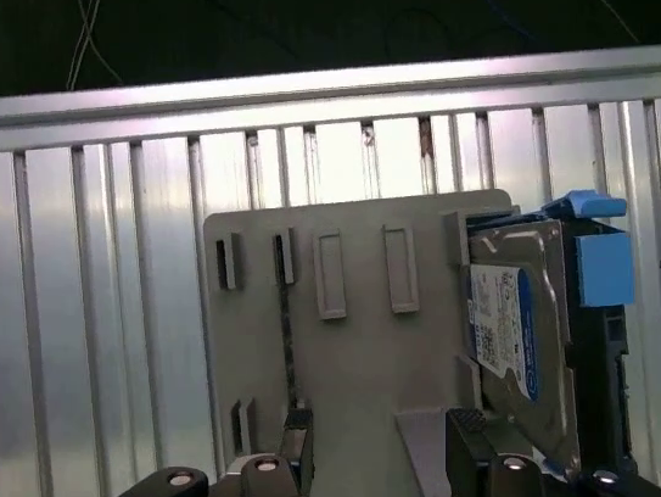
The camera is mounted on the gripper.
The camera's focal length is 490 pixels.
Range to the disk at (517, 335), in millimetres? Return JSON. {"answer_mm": 222}
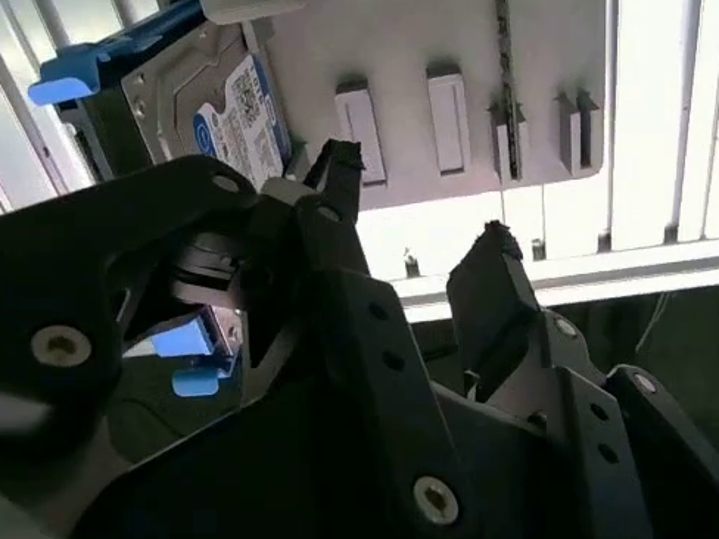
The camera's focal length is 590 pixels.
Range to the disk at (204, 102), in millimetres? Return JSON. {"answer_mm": 205}
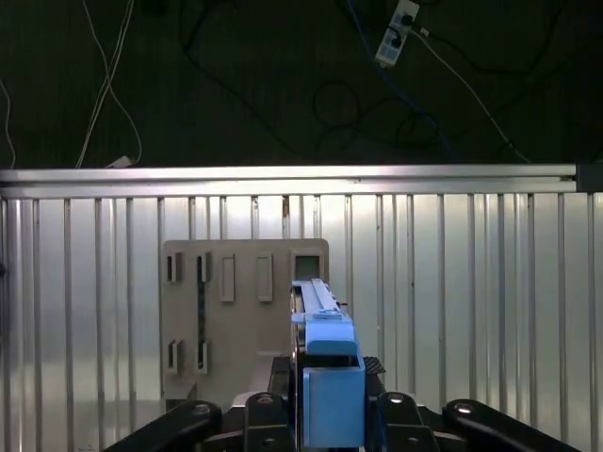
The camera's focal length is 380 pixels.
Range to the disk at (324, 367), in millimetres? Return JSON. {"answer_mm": 128}
